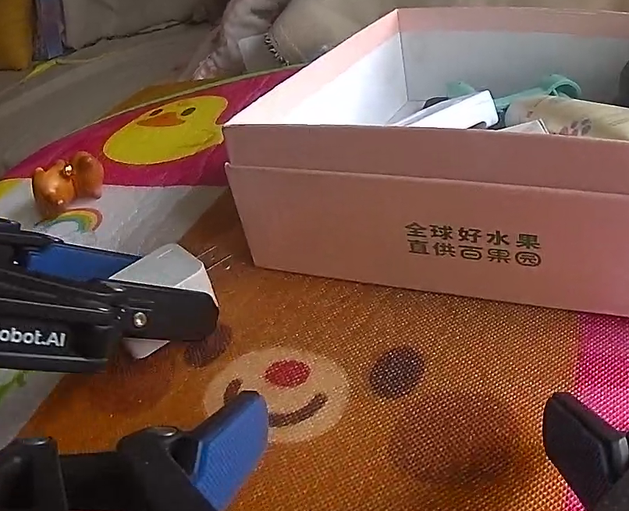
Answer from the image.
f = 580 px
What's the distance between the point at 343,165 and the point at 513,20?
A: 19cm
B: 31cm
A: 19cm
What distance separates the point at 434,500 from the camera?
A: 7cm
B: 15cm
B: 15cm
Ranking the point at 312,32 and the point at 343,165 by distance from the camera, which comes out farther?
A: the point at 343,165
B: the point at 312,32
B: the point at 312,32
